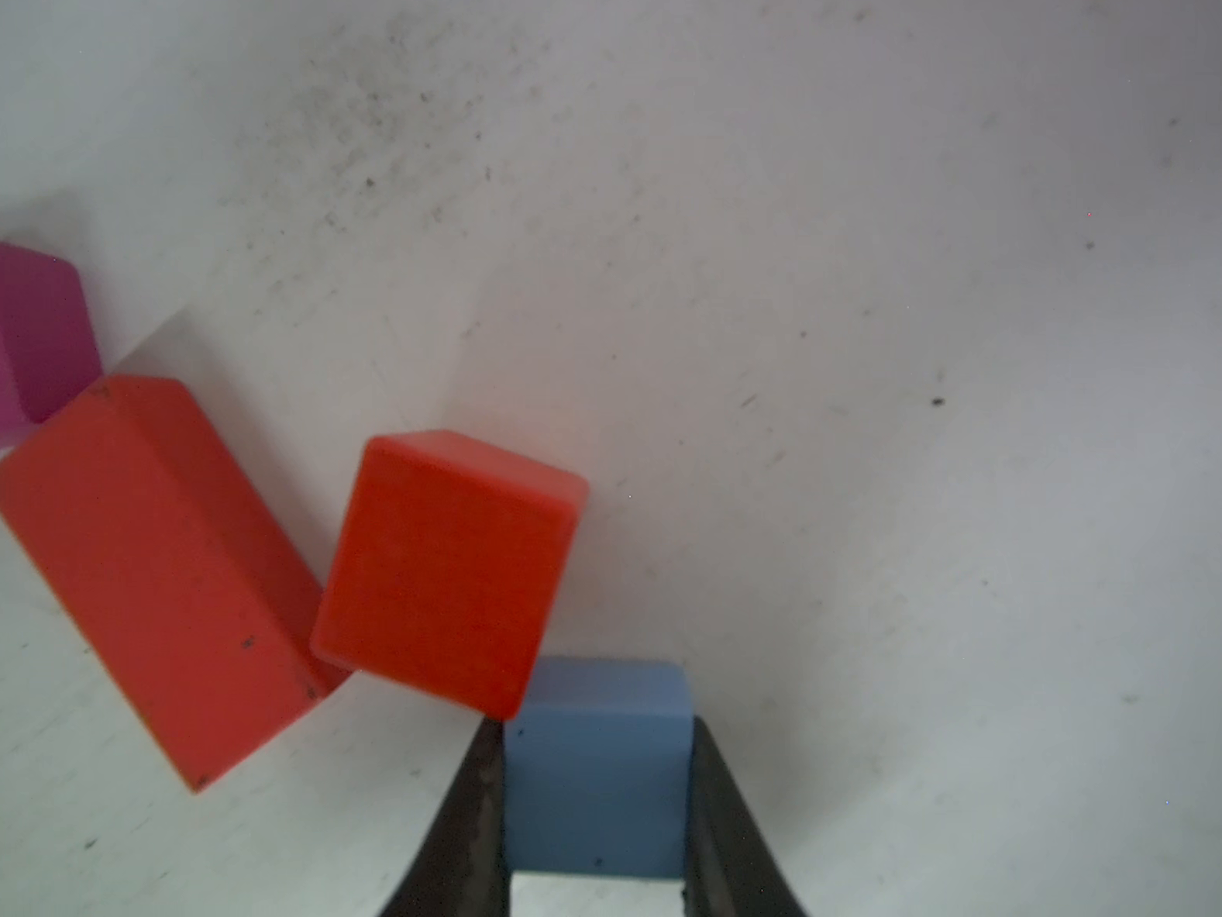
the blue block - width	28 mm.
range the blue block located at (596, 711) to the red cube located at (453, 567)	30 mm.
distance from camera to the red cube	73 mm.
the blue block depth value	80 mm.
